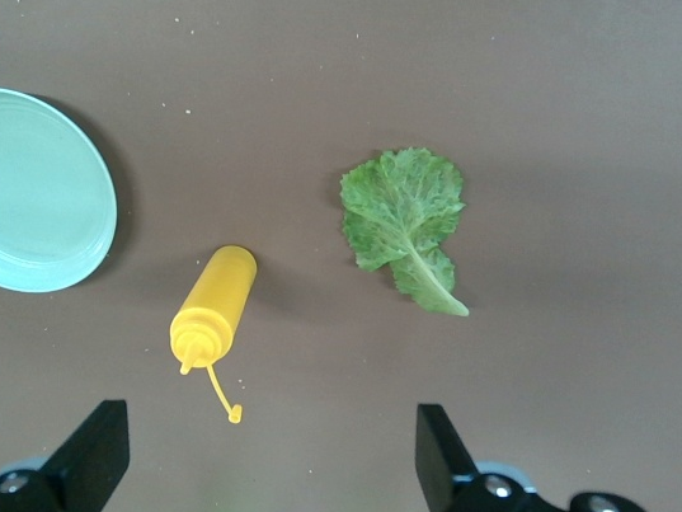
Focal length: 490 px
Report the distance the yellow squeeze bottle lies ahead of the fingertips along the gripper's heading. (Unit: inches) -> 7.6
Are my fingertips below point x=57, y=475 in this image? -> No.
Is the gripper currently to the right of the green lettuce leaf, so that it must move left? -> No.
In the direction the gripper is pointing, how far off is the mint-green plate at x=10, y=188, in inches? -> 12.8
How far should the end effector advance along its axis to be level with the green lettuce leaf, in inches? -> 11.4
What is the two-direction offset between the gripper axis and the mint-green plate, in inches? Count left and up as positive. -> [11.0, 2.7]
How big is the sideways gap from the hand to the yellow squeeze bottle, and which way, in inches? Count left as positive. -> 2.5
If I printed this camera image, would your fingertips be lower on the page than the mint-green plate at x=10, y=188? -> Yes.
